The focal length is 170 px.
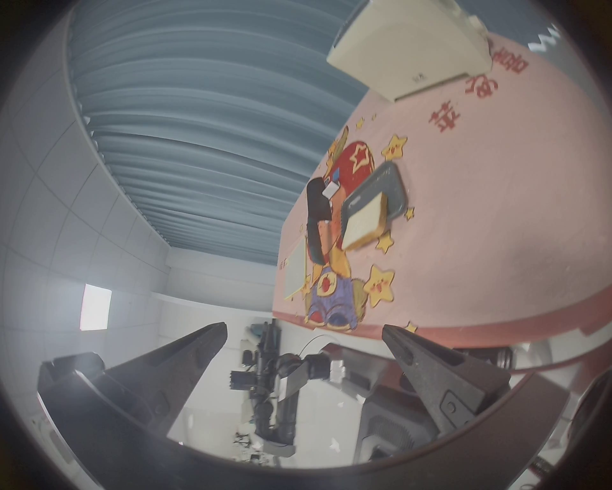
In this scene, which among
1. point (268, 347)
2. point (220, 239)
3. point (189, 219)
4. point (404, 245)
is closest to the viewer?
point (404, 245)

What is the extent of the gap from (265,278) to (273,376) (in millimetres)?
3801

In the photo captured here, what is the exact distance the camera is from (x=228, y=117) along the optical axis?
0.846m

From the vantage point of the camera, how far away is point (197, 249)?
3409 mm

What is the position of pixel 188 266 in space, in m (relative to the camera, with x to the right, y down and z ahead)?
(-2.807, 0.529, 3.432)

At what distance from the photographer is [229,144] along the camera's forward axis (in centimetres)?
101.8

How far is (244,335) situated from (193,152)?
3590 mm

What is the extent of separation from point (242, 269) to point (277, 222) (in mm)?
2309

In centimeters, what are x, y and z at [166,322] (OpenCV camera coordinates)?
(-313.4, 176.0, 283.2)

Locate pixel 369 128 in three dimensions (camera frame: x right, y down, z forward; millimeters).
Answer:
(152, -280, 332)

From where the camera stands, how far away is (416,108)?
0.197m

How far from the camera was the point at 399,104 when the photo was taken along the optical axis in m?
0.237

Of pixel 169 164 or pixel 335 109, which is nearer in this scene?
pixel 335 109

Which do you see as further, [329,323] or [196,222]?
[196,222]

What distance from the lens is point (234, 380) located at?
0.346 m

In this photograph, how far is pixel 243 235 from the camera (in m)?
2.541

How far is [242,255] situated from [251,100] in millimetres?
3166

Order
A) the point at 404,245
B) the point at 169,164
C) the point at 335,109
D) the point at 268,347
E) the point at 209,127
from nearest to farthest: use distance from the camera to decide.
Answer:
the point at 404,245, the point at 268,347, the point at 335,109, the point at 209,127, the point at 169,164

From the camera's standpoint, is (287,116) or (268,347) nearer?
(268,347)

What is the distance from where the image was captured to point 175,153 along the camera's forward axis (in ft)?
3.447

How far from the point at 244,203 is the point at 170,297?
2.770 m

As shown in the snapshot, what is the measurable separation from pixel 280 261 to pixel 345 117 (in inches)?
37.38

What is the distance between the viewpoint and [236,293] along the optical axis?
375.1cm
